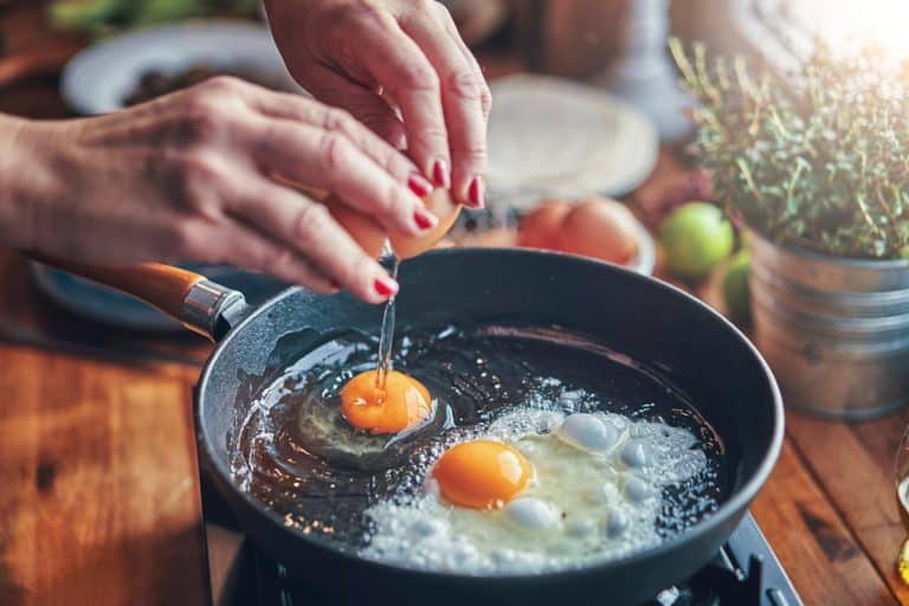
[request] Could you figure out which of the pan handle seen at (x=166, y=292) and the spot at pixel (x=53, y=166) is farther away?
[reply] The pan handle seen at (x=166, y=292).
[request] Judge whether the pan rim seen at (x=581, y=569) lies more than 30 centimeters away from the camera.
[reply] Yep.
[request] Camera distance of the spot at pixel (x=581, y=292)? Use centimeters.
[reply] 87 centimeters.
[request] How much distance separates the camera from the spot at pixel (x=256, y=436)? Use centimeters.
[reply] 81 centimeters.
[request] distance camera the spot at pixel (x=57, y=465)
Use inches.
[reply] 38 inches.
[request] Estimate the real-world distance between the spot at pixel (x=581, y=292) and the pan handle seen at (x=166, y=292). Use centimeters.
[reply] 22 centimeters.
